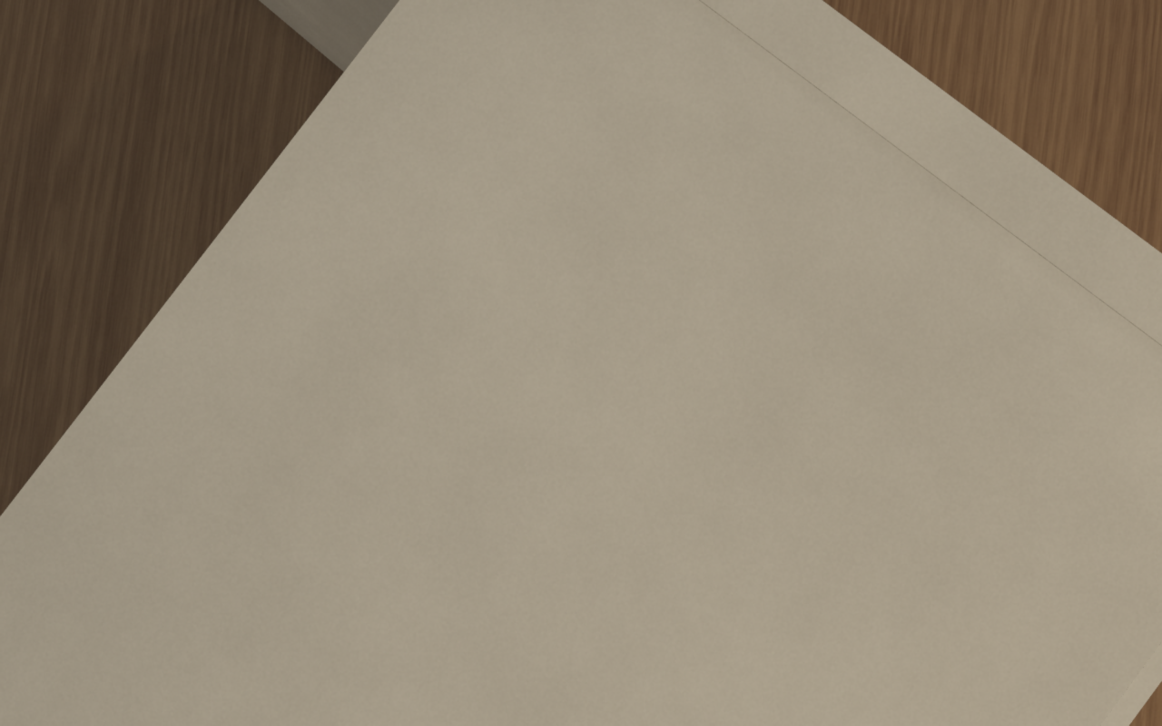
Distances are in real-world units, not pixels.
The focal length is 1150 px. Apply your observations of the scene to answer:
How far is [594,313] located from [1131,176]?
0.756 meters

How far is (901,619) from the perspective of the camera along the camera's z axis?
0.201 m

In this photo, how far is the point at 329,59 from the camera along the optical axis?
829mm

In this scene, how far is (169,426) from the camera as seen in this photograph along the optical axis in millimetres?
203

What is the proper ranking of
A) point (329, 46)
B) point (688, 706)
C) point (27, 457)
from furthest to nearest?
point (27, 457)
point (329, 46)
point (688, 706)

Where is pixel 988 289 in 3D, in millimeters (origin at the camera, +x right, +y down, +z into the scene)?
(72, -13, 204)

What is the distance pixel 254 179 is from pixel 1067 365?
72.1cm

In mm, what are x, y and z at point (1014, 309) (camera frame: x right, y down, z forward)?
(77, -10, 203)

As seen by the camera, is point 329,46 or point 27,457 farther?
point 27,457

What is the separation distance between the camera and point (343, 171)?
8.04 inches

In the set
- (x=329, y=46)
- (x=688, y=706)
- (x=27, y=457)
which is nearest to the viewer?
(x=688, y=706)

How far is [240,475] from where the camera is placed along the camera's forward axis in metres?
0.202

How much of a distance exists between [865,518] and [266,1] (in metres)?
0.716

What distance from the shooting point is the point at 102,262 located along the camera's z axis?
0.831 meters

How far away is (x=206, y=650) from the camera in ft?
0.660

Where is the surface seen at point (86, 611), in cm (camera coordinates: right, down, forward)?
(-8.7, 4.4, 20.1)

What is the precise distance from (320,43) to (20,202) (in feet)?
0.844

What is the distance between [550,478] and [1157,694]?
2.551 feet

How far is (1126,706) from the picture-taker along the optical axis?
20.1 centimetres

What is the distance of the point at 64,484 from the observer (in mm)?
202

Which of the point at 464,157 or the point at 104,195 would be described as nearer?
the point at 464,157

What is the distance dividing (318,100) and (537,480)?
69.2 centimetres
